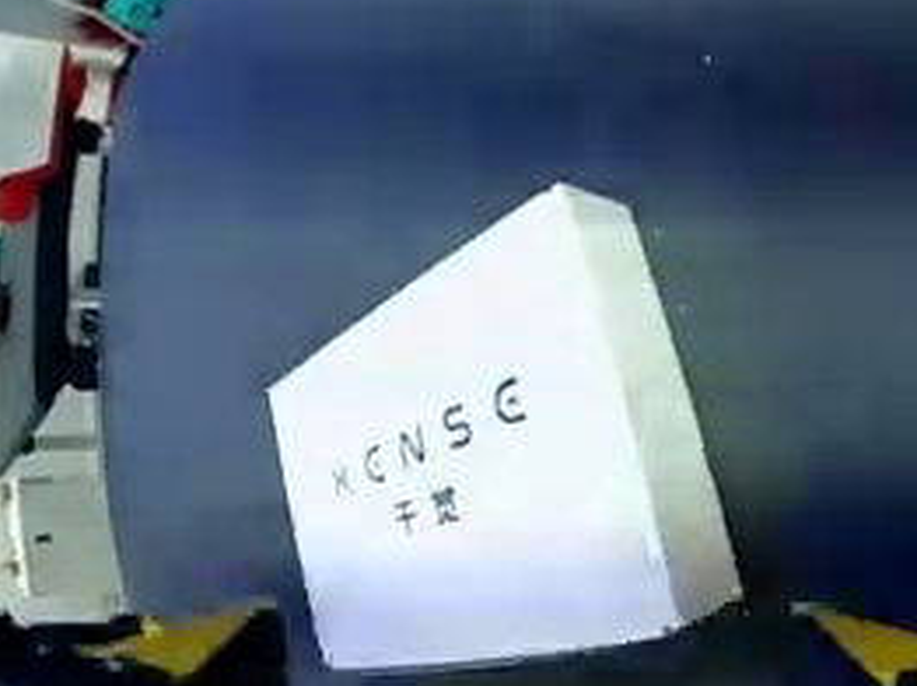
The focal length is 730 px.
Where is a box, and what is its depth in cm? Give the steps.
Location: (474, 456)
Edge pixels: (435, 262), (543, 657)
Apparent size = √((543 - 435)² + (657 - 262)²) = 409 px
True size ≈ 14.8 cm
Depth = focal length × true size / apparent size = 730 × 14.8 / 409 = 26.4 cm
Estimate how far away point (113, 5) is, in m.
2.342
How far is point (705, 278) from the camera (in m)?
0.240
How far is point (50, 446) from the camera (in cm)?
202.9
